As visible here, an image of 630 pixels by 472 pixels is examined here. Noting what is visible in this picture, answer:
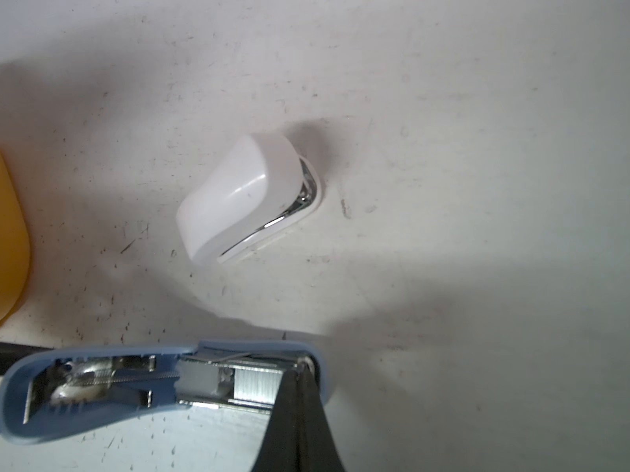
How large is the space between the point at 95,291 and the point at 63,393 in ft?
0.22

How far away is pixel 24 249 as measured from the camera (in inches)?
5.77

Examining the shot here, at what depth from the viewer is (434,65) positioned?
0.366ft

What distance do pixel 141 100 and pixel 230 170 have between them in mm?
109

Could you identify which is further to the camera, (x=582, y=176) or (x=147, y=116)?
(x=147, y=116)

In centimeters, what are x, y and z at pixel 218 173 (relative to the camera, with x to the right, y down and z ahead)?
(-3.4, -2.0, 9.0)

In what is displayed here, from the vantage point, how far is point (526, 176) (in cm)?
10.0

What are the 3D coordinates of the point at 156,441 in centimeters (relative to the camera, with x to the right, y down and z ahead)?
(-7.7, 9.3, 12.5)

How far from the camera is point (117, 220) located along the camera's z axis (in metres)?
0.14

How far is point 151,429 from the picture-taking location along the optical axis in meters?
0.13

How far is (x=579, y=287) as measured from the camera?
94mm

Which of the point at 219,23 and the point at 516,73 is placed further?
the point at 219,23

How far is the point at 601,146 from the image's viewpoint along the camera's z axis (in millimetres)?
97

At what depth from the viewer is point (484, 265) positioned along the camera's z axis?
0.10 m

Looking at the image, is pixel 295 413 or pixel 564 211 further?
pixel 564 211

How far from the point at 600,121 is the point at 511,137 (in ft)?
0.09

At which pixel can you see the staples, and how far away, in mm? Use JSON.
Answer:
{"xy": [256, 388], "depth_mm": 102}

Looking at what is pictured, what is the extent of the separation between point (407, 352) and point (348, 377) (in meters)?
0.03
